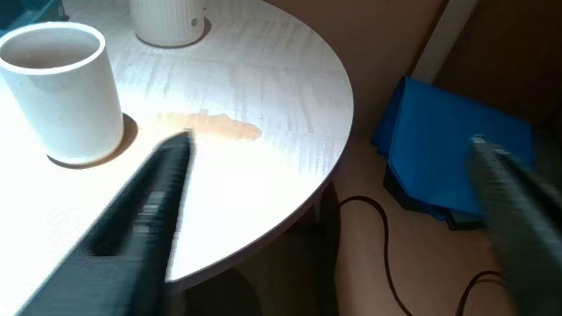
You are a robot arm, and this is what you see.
the smooth cup at (x=61, y=99) to pixel (x=392, y=54) straight line - 67 cm.
foreground pick, the tea puddle at (x=211, y=124) vs the smooth cup at (x=61, y=99) - The smooth cup.
the tea puddle at (x=211, y=124) / pixel (x=391, y=201) distance - 48 cm.
distance camera to pixel (x=110, y=167) - 34 cm.
farther from camera (pixel (x=404, y=237) vs pixel (x=392, y=54)) - Pixel (x=392, y=54).
distance from camera to pixel (x=447, y=302) - 59 cm.
camera depth of pixel (x=350, y=155) - 84 cm.
distance camera to pixel (x=391, y=201) - 75 cm.
